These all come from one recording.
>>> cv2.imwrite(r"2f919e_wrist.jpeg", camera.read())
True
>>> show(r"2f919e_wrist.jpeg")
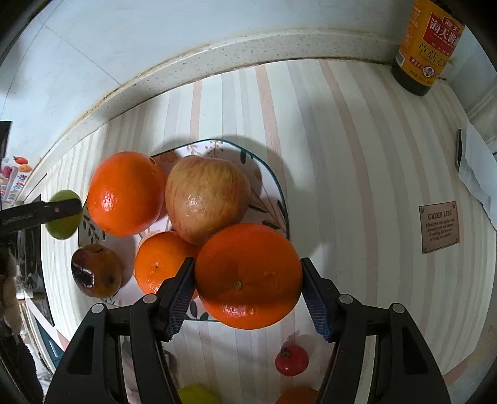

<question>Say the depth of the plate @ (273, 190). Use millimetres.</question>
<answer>145 millimeters</answer>
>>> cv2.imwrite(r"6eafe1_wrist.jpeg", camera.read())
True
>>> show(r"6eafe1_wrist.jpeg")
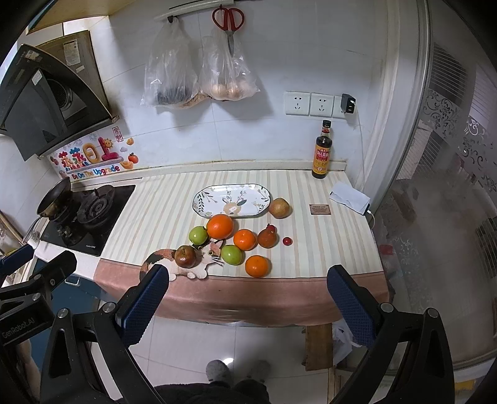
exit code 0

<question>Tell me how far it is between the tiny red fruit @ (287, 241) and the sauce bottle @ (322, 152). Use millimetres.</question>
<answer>370 millimeters</answer>
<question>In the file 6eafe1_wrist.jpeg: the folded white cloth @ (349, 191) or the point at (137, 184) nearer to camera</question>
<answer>The folded white cloth @ (349, 191)</answer>
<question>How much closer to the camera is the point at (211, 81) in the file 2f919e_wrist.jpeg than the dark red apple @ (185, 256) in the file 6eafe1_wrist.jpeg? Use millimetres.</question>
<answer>301 millimeters</answer>
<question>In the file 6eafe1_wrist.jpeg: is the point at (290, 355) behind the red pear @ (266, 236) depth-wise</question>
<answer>Yep</answer>
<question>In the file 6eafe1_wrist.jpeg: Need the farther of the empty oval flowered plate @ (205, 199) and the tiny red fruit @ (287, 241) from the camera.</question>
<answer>The empty oval flowered plate</answer>
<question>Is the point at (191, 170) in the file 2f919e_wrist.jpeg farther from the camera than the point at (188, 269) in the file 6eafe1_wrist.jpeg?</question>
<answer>Nope</answer>
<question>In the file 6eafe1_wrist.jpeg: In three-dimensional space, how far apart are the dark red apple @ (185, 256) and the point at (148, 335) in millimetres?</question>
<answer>1044 millimeters</answer>
